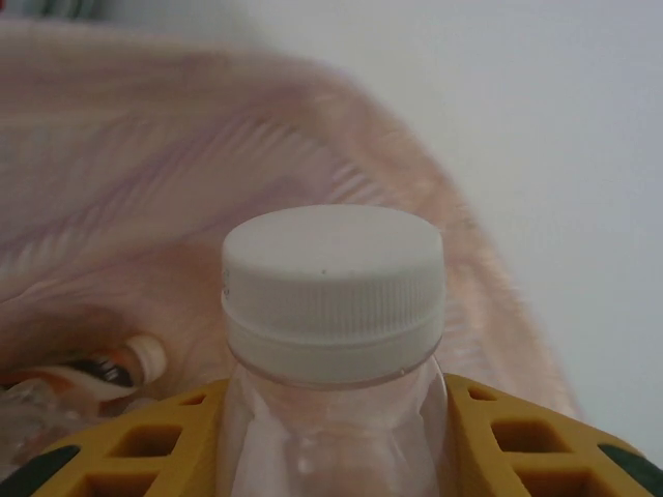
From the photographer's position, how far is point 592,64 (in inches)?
11.87

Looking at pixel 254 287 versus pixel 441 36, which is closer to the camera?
pixel 254 287

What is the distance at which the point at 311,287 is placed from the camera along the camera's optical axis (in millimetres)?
63

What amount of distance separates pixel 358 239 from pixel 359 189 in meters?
0.077

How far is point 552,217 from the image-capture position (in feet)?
1.251

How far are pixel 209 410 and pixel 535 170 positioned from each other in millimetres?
368

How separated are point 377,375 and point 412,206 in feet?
0.302

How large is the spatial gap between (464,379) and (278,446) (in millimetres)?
43

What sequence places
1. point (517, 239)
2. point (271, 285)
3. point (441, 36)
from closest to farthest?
1. point (271, 285)
2. point (441, 36)
3. point (517, 239)

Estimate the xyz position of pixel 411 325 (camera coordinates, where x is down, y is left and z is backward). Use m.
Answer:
(0.013, -0.015, -0.070)

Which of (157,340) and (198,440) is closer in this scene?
(198,440)

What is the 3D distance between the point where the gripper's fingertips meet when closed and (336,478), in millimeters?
27

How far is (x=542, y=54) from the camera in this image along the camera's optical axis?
30.9cm

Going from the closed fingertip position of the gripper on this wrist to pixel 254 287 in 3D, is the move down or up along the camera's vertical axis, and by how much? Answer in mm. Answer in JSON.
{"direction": "up", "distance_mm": 28}

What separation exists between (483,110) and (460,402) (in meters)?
0.329

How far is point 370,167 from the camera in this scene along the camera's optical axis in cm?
14.5

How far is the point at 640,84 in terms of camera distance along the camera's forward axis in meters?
0.298

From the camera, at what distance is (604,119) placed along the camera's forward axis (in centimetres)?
31.9

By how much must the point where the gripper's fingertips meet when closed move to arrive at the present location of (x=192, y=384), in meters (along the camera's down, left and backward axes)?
(0.054, 0.090, -0.171)

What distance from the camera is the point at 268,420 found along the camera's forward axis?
2.76 inches

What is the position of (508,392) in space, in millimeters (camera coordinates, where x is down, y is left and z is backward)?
(54, -68, -151)

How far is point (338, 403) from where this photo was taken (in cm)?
6.7

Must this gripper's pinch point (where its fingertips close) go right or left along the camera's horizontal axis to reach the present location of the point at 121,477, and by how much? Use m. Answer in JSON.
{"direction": "left", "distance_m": 0.032}

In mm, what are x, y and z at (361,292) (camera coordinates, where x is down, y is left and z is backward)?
(7, -5, -64)

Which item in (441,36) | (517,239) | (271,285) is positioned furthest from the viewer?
(517,239)

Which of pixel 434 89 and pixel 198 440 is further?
pixel 434 89

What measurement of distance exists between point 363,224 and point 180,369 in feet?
0.722
